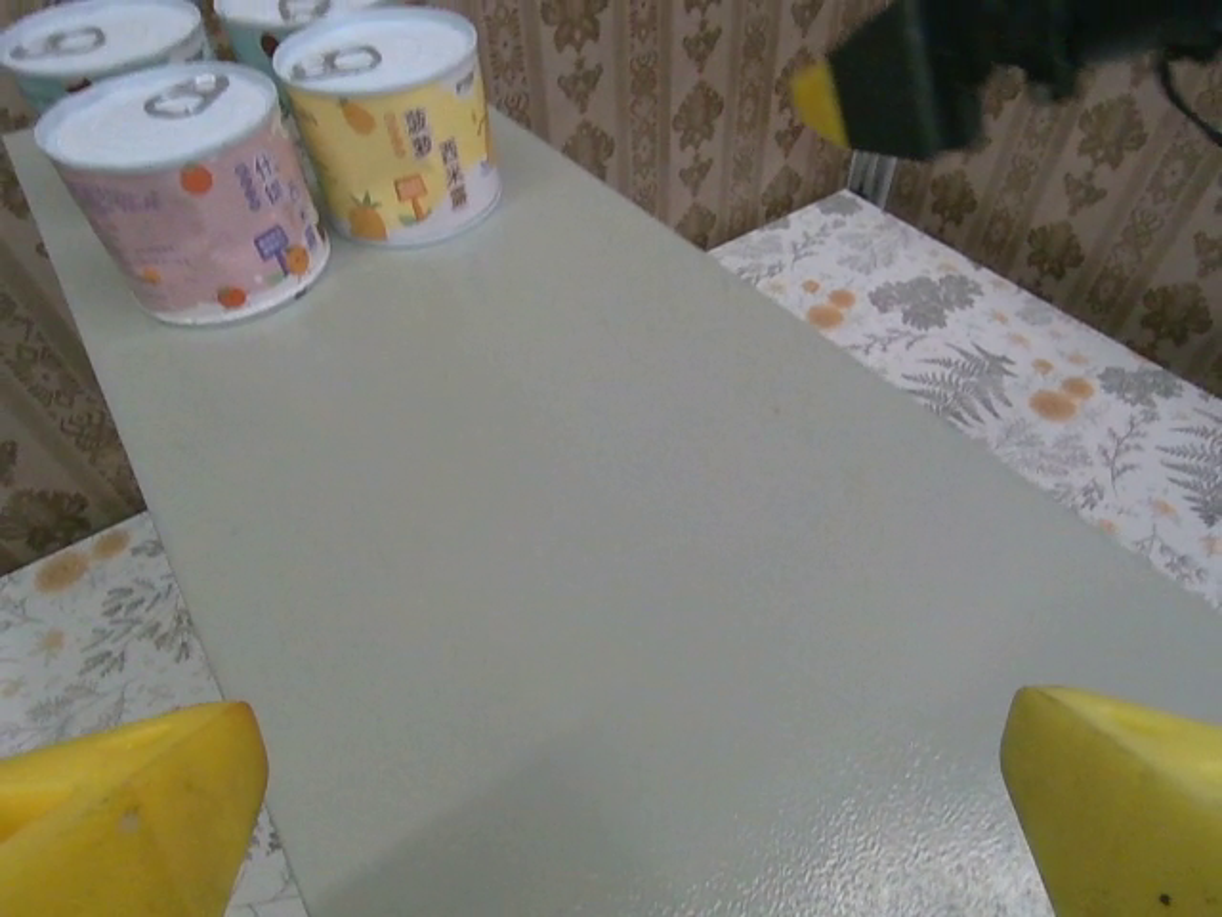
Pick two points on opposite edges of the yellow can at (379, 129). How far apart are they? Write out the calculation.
Real size ≈ 6.8 cm
Endpoints: (303, 142), (486, 112)
Size in the image = √((486 − 303)² + (142 − 112)²) = 185 px
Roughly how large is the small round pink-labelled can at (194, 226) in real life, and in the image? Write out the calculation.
Real size ≈ 9.4 cm
Endpoints: (141, 73), (228, 322)
Size in the image = √((228 − 141)² + (322 − 73)²) = 264 px
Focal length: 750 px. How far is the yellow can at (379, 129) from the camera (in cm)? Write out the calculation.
Distance from the camera = focal length × real size / size in the image = 750 × 6.8 / 185 = 27.6 cm
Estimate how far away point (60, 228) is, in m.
0.314
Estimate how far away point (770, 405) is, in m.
0.235
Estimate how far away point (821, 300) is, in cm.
82.2
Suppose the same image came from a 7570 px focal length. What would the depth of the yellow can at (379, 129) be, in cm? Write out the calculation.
Distance from the camera = focal length × real size / size in the image = 7570 × 6.8 / 185 = 278.2 cm
